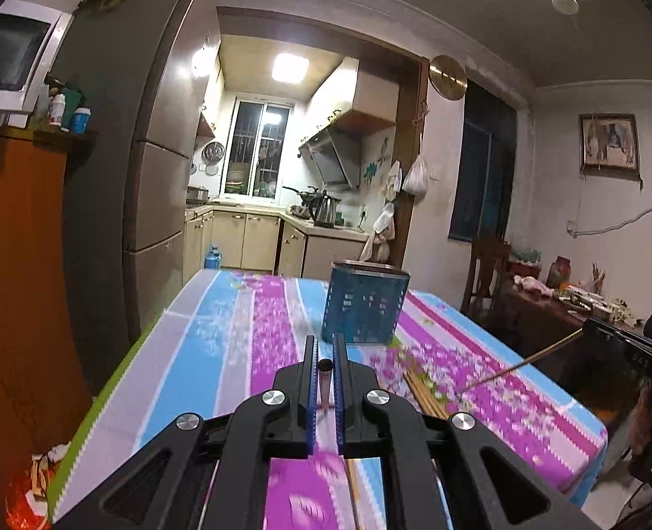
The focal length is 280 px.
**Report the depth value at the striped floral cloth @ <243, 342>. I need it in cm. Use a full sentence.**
The depth of the striped floral cloth @ <243, 342> is 44.9 centimetres.

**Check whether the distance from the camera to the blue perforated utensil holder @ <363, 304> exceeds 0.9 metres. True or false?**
False.

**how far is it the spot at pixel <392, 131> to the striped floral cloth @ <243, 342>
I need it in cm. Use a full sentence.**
The real-world distance between the spot at pixel <392, 131> and the striped floral cloth @ <243, 342> is approximately 200.0 centimetres.

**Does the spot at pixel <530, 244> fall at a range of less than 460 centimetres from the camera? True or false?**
True.

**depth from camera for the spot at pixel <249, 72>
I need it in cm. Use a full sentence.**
The depth of the spot at pixel <249, 72> is 248.9 centimetres.

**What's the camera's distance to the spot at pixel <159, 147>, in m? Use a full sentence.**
In camera coordinates, the spot at pixel <159, 147> has a depth of 0.774 metres.

